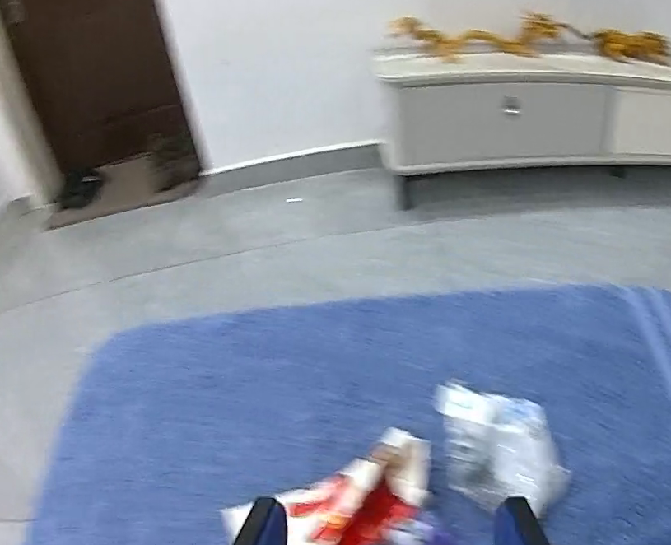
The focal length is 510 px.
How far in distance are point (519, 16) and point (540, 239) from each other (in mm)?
716

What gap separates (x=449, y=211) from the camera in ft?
4.670

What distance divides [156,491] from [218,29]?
141.5cm

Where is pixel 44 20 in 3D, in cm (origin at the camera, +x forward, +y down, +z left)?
(180.4, -120.3, 131.5)

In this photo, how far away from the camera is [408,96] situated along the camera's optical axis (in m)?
1.241

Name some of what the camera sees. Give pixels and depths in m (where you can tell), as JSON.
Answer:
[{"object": "clear white plastic bag", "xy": [498, 442]}, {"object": "white TV cabinet", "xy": [605, 114], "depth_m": 1.251}]

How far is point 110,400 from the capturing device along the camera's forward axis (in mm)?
420

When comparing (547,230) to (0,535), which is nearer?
(0,535)

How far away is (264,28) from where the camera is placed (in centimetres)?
140.0

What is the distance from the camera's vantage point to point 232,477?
1.112 feet

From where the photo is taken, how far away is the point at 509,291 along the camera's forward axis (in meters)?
0.435

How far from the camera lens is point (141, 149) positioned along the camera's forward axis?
2.231m

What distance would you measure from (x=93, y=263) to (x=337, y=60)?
101.7 cm

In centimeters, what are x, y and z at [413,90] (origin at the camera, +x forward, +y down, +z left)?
(123.4, -47.3, -18.6)

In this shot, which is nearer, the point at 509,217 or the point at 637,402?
the point at 637,402

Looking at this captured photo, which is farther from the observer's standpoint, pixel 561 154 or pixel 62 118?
pixel 62 118

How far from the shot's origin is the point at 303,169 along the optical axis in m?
1.692

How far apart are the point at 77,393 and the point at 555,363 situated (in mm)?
431
